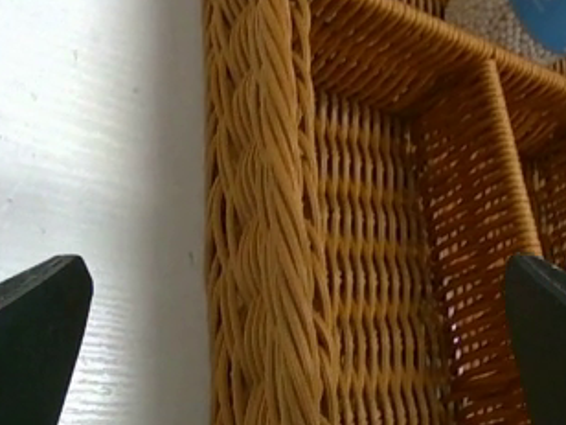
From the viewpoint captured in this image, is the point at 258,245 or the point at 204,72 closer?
the point at 258,245

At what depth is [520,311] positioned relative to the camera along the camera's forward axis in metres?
0.137

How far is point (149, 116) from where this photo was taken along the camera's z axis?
256 millimetres

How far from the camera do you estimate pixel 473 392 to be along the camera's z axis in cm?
26.3

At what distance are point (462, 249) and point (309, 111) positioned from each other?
101mm

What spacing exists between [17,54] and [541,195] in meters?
0.248

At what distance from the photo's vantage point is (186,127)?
263 mm

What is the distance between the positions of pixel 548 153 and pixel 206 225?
193 mm

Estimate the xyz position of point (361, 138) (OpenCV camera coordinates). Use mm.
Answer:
(33, -31, 301)

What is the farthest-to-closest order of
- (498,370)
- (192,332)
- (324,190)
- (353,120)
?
1. (353,120)
2. (324,190)
3. (498,370)
4. (192,332)

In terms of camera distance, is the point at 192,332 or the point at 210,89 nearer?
the point at 192,332

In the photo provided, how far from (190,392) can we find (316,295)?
0.061 metres

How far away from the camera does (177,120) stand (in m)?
0.262

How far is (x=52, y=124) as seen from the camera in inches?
9.24

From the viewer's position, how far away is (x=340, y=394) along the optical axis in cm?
24.6

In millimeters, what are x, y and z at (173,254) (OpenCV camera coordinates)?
(-36, 14, 241)

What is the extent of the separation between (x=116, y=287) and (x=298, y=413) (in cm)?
8.0

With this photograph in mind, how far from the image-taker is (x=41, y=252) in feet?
0.712

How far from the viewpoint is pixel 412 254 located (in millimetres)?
289

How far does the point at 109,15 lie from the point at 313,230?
12.4 cm

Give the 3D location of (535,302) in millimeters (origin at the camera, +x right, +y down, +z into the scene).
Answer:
(45, 16, 127)

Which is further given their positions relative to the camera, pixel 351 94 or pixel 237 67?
pixel 351 94

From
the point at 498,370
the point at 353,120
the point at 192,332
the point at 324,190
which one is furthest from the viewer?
the point at 353,120
